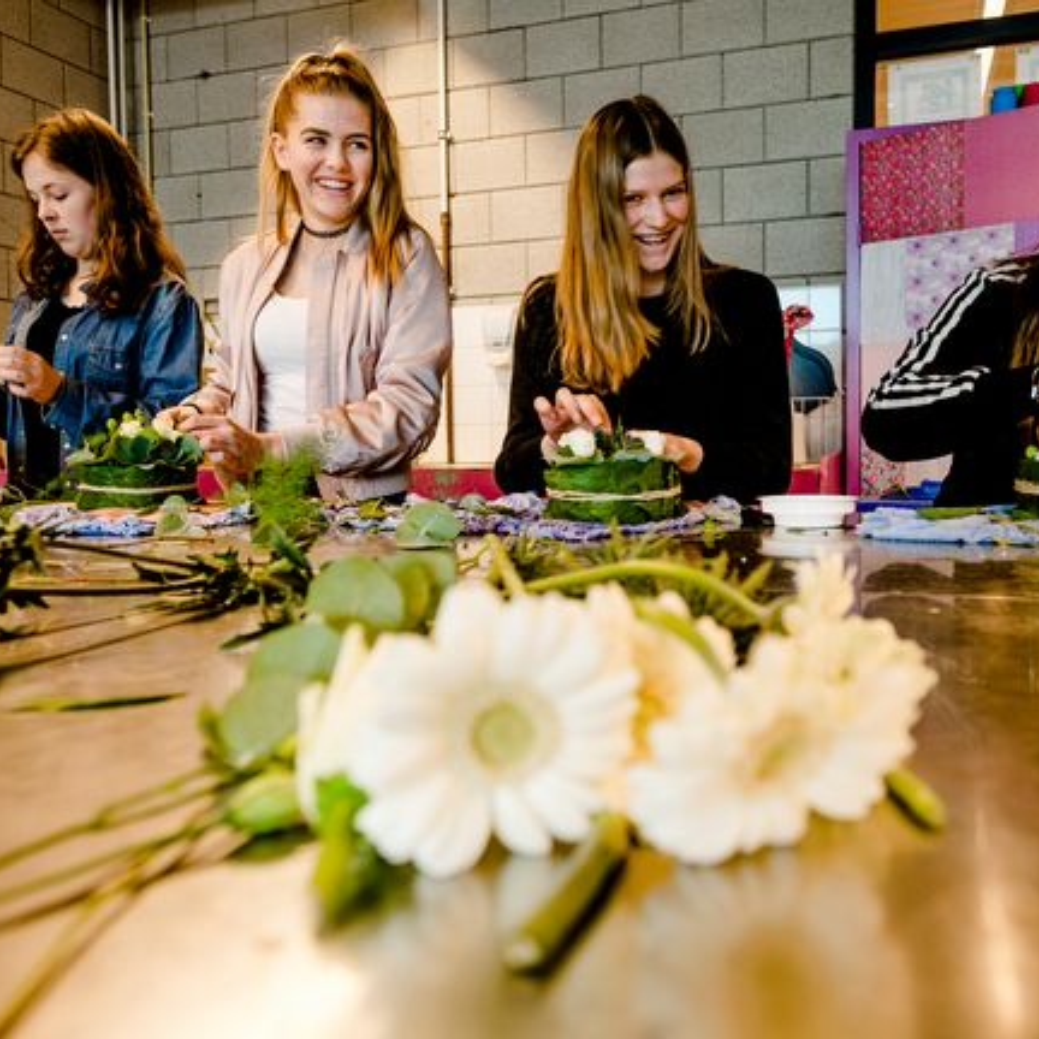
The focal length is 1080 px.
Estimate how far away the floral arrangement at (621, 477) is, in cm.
134.2
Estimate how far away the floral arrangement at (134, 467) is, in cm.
155.3
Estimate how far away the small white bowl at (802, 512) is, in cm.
135.4
